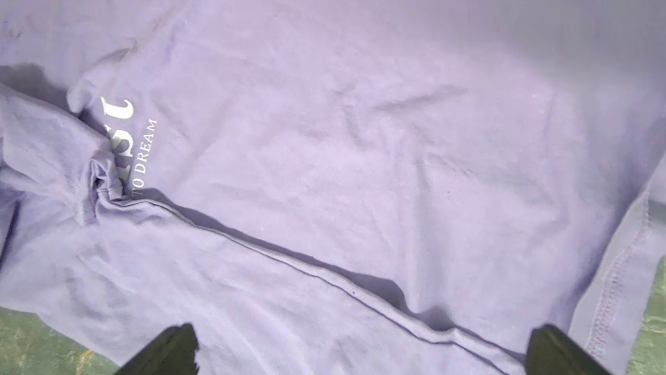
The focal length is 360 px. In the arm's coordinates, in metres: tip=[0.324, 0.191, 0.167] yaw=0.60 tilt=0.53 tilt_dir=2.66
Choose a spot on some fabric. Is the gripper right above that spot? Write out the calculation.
Fabric: pixel (345, 152)
Going straight down, the gripper lands at: (425, 220)
Offset right in the image ≈ -0.056 m
Offset up in the image ≈ 0.043 m
Image right, in the arm's axes = (cos(yaw), sin(yaw)) = (cos(0.60), sin(0.60)) = (0.825, 0.565)
Image up, in the arm's axes = (-sin(yaw), cos(yaw)) = (-0.565, 0.825)
Move = offset right × image right + offset up × image up = -0.056 × (0.825, 0.565) + 0.043 × (-0.565, 0.825) = (-0.070, 0.004) m
Goal = tip + move = (0.324, 0.191) + (-0.070, 0.004) = (0.254, 0.195) m
Length of the move = √((-0.070)² + 0.004²) = 0.070 m
Lined up (within 0.02 m)? 0.070 ≥ 0.02, so no
